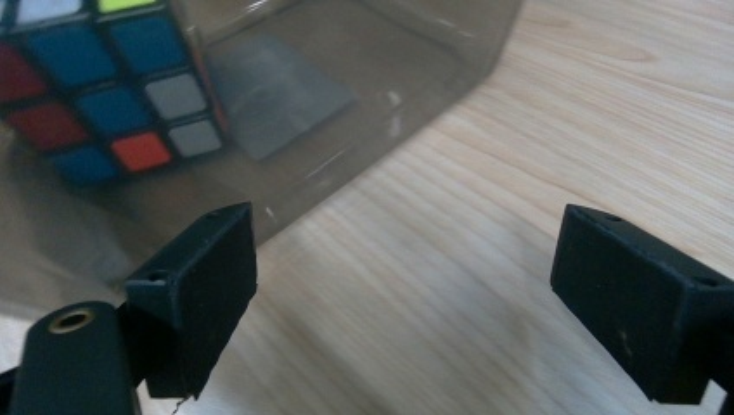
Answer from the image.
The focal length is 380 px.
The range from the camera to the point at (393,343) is eleven centimetres.
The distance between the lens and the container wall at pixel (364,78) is seventeen centimetres.
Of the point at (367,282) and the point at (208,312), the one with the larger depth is the point at (367,282).
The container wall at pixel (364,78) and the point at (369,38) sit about three centimetres from each other.
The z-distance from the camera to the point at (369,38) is nineteen centimetres.
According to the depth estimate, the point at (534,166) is fourteen centimetres from the camera.
